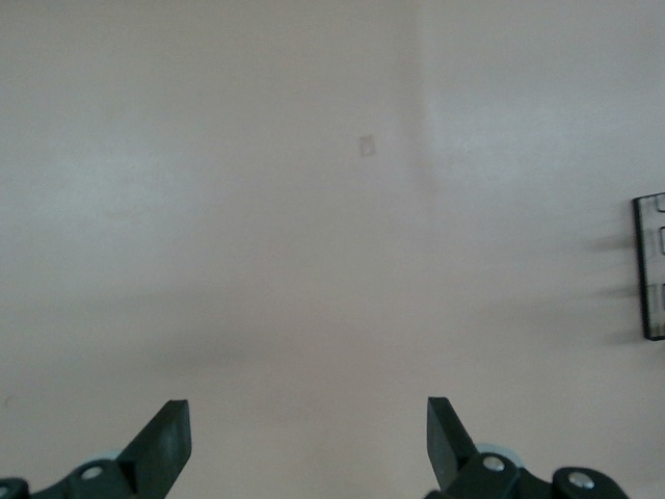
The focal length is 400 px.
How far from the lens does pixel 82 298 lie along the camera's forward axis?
61.6cm

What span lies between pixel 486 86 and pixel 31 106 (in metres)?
0.665

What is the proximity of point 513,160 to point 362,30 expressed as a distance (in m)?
0.293

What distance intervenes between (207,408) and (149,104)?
0.472 meters

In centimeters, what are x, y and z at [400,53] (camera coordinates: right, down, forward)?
(9.4, -29.0, 58.0)

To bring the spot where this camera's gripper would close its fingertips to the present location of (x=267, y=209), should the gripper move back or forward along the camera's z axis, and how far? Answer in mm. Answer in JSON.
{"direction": "forward", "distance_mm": 440}

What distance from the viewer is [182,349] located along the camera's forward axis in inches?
24.73

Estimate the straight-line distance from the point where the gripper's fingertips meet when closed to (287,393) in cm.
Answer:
50.5

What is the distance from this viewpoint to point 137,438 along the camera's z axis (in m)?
0.121

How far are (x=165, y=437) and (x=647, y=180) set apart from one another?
0.732 meters

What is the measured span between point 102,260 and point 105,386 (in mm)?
202

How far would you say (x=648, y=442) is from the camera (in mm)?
657

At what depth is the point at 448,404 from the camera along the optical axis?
143mm

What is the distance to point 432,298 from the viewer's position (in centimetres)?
62.4

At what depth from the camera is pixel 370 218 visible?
0.608 meters

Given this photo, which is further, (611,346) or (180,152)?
(611,346)

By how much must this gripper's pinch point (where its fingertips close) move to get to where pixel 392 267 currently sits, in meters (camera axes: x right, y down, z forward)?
(0.097, -0.041, 0.453)

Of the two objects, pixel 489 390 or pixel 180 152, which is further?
pixel 489 390

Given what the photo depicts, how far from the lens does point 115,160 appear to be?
0.592 metres

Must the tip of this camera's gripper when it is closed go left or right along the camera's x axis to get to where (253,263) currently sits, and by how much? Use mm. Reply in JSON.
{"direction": "left", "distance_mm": 116}

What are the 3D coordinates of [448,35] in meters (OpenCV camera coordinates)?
(0.163, -0.315, 0.578)

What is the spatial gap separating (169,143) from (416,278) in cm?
41.9

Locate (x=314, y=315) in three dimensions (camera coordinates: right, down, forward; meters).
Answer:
(-0.033, 0.095, 0.625)

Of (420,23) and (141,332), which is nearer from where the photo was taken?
(420,23)

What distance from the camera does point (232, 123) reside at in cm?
58.8
